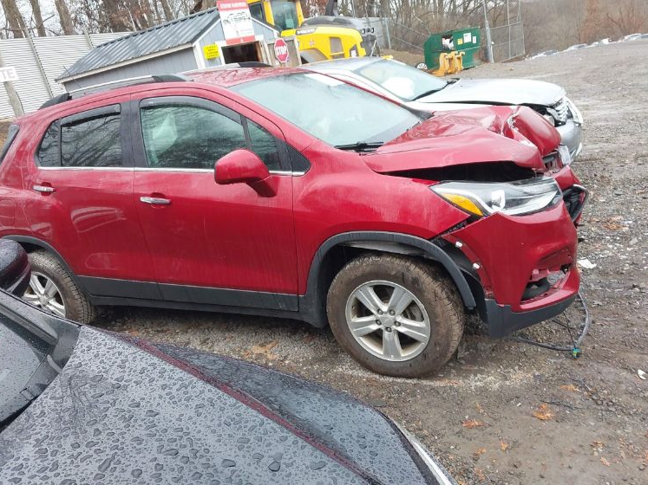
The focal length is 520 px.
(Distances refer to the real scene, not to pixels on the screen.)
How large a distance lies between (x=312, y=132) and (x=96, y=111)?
5.29ft

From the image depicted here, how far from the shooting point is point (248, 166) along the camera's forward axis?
108 inches

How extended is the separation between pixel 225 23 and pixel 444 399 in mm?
12722

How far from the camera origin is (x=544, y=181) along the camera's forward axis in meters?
2.87

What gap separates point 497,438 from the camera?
99.6 inches

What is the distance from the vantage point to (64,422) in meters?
1.43

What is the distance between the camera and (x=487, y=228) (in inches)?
101

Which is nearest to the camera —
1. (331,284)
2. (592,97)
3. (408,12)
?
(331,284)

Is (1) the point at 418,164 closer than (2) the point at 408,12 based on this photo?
Yes

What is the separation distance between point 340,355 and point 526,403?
1.15 metres

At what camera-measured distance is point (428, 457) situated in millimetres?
1708

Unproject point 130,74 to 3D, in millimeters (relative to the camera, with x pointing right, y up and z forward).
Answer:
(-5393, 4681, 14268)

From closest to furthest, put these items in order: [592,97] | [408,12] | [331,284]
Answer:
[331,284]
[592,97]
[408,12]

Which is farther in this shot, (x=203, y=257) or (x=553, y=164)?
(x=553, y=164)

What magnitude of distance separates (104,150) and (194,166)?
0.79 metres

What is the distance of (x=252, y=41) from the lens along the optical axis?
46.9 ft

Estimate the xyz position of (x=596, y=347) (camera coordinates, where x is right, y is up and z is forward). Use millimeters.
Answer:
(1593, -616, 3073)

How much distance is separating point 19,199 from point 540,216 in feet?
11.8

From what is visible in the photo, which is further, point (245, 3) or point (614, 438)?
point (245, 3)

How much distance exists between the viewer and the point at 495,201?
2.60 metres

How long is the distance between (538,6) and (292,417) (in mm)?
55520

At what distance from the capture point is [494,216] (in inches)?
101

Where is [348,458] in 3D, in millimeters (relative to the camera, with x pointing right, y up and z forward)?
(66, -591, 1429)
